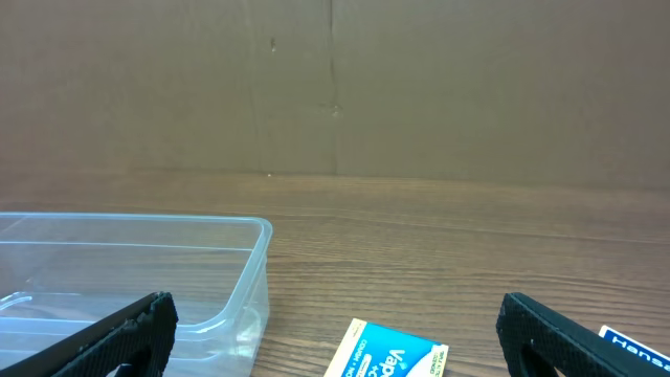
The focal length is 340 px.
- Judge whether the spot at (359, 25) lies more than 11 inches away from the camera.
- yep
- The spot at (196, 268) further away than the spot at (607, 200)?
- nope
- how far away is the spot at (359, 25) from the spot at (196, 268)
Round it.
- approximately 17 inches
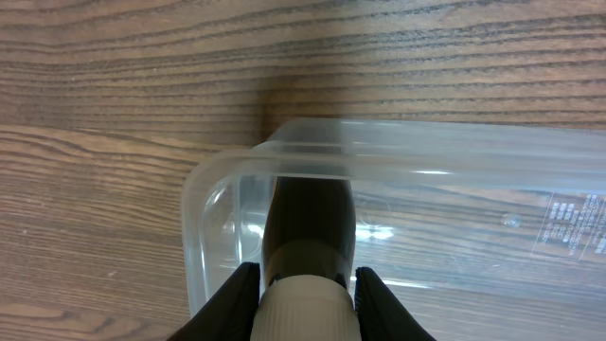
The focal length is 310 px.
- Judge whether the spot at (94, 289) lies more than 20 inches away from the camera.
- nope
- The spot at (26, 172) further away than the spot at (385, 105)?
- yep
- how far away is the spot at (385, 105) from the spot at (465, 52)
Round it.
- approximately 2 inches
